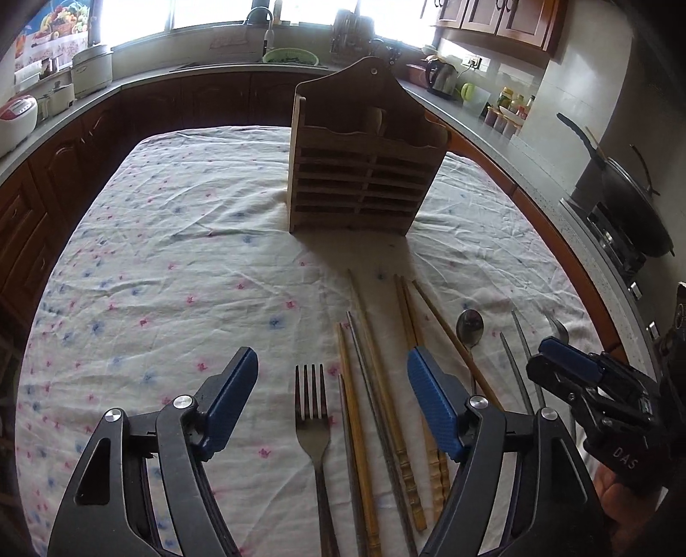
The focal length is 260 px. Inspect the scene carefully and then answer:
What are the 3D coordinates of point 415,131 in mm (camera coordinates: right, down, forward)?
(93, -163, 244)

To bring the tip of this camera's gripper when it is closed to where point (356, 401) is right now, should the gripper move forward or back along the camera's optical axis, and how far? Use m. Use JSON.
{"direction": "forward", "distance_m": 0.047}

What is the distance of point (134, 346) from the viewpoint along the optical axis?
0.166 meters

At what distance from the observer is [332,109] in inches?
8.79

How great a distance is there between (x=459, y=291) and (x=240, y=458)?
26.0 cm

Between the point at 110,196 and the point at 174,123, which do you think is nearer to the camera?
the point at 110,196

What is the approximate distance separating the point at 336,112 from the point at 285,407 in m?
0.265

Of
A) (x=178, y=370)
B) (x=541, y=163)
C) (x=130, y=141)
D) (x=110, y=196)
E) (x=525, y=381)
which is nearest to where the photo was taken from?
(x=178, y=370)

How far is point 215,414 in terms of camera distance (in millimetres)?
73

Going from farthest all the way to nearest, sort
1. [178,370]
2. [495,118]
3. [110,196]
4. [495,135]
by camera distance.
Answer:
[495,118] → [495,135] → [110,196] → [178,370]

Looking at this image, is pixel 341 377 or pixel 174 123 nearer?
pixel 341 377

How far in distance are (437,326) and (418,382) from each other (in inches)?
5.64

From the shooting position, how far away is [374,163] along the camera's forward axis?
225 millimetres

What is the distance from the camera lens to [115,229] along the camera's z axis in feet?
0.769

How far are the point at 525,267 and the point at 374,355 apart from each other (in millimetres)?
302

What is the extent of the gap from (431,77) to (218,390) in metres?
1.642

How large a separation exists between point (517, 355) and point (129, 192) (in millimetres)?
530

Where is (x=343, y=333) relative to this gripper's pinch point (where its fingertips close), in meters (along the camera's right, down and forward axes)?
(0.011, 0.007, 0.082)

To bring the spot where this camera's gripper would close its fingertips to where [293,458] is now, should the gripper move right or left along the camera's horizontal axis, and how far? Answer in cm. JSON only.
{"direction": "left", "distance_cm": 2.4}

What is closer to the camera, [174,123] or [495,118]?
[495,118]

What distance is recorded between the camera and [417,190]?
0.259 metres

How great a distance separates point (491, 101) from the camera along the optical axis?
0.985 m

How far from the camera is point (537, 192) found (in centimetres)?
45.0

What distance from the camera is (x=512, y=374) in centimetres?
21.1

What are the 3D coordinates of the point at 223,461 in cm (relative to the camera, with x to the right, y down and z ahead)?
(-7.0, 11.8, 13.4)

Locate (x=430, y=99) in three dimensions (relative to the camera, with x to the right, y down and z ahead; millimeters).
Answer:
(447, -809, 910)

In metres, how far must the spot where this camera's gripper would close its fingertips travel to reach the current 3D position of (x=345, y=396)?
0.070
